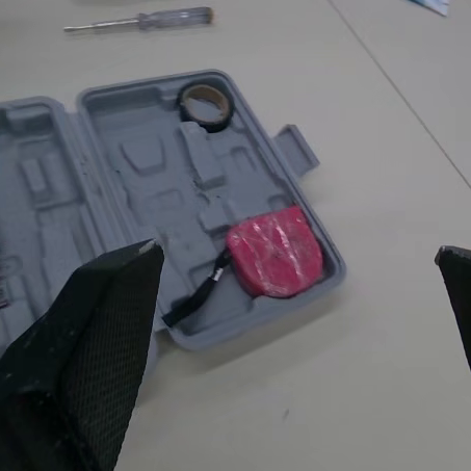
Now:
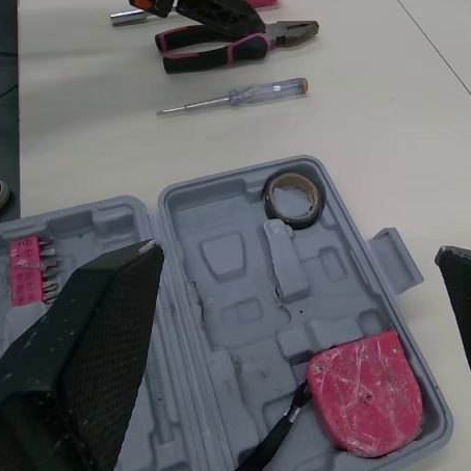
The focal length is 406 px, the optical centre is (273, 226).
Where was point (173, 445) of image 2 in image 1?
hidden
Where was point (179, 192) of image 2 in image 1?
[96, 96]
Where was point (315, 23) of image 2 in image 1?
out of view
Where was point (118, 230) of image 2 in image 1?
[35, 130]
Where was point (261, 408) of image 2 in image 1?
[188, 273]
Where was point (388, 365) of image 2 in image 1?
[294, 231]
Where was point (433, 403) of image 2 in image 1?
[330, 256]
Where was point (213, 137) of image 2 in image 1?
[124, 55]
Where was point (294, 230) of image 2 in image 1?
[208, 132]
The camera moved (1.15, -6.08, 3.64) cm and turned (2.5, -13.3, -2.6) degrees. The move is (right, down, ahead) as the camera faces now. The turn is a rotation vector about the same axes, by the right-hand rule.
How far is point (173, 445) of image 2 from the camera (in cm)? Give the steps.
Same point in image 1: hidden, so can't triangulate
Depth ≈ 20.2 cm
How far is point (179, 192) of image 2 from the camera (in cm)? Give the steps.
Same point in image 1: (96, 96)
Lens distortion: small
Without the rotation = (96, 96) rotated by (-2.5, 13.3, 2.6) degrees = (206, 118)
Shift in y = 118 − 192 = -74 px
Pixels from centre = 118 − 226 = -108 px
Depth = (focal length × move down − pixels from centre × move ahead) ÷ shift = (406 × (-6.08) − (-108) × 3.64) ÷ (-74) = (-2468.48 − (-393.12)) ÷ (-74) = -2075.36 ÷ (-74) = 28.0 cm
